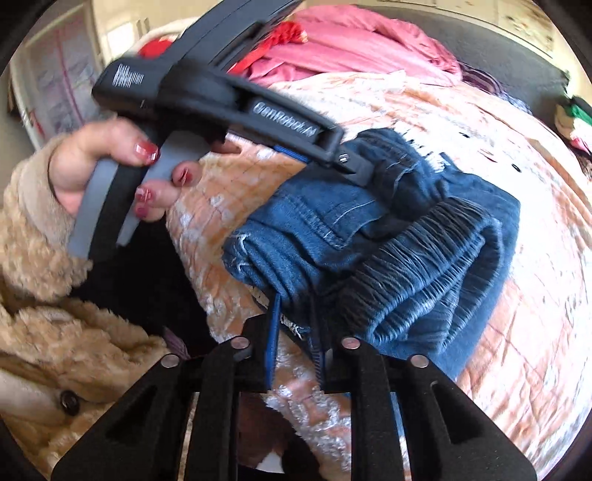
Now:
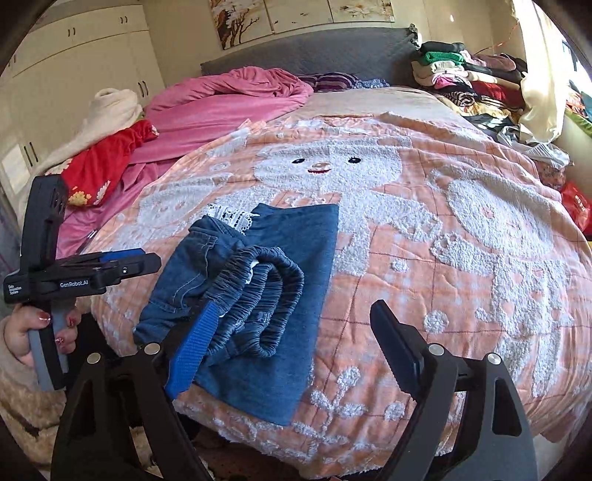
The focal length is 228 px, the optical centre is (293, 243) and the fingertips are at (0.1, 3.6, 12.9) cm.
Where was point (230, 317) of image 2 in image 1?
[422, 293]
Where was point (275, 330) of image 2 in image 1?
[458, 319]
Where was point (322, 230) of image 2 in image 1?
[510, 222]
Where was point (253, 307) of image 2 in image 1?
[450, 286]
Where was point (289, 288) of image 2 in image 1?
[481, 273]
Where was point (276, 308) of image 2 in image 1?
[461, 291]
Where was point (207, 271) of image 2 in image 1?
[392, 202]
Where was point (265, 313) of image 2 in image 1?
[454, 295]
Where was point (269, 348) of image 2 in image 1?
[444, 343]
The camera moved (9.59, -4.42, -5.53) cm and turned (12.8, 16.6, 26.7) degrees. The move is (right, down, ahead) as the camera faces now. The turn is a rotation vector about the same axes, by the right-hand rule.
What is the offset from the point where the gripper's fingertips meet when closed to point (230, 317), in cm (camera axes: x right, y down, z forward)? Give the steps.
Same point in image 1: (422, 293)
Lens distortion: too large to triangulate
Estimated depth ≈ 17.1 cm
Right of the camera ≈ -5.0 cm
Down from the camera ≈ 5.9 cm
Offset = (right, down, depth) - fingertips = (-5.0, 5.9, 17.1) - (0.1, 3.6, 12.9) = (-5.1, 2.3, 4.2) cm
Between the fingers? no
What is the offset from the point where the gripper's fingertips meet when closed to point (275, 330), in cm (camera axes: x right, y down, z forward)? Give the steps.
Same point in image 1: (458, 319)
Lens distortion: too large to triangulate
Estimated depth ≈ 17.8 cm
Right of the camera ≈ -1.5 cm
Down from the camera ≈ 7.2 cm
Offset = (right, down, depth) - fingertips = (-1.5, 7.2, 17.8) - (0.1, 3.6, 12.9) = (-1.6, 3.6, 4.9) cm
Between the fingers? no
